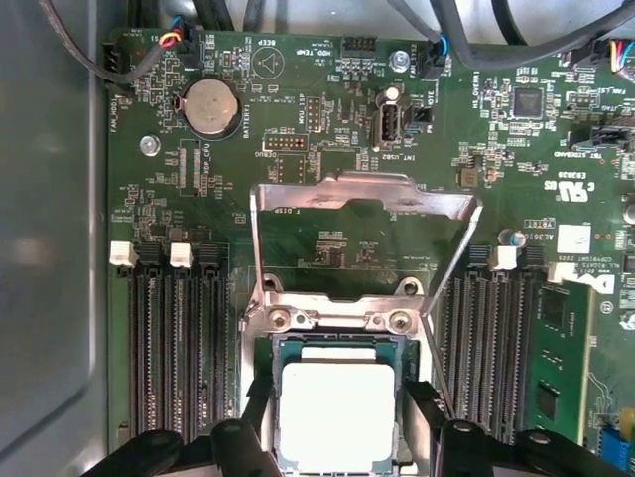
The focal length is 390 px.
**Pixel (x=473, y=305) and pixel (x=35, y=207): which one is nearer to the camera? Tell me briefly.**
Looking at pixel (x=473, y=305) and pixel (x=35, y=207), the camera sits closer to pixel (x=35, y=207).

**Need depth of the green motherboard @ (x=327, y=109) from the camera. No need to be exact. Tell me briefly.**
Relative to the camera, the green motherboard @ (x=327, y=109) sits at a depth of 15 cm.

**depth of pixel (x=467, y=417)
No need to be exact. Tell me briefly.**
Pixel (x=467, y=417) appears at a camera distance of 16 cm.

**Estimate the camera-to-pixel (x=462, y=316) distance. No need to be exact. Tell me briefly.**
Seen from the camera, pixel (x=462, y=316) lies at a depth of 16 cm.

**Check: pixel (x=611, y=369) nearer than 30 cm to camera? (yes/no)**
yes

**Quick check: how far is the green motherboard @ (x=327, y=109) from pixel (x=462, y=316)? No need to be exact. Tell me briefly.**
The estimated distance from pixel (x=462, y=316) to the green motherboard @ (x=327, y=109) is 10 cm.

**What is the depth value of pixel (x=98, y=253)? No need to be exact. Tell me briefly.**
The distance between the lens and pixel (x=98, y=253) is 15 cm.

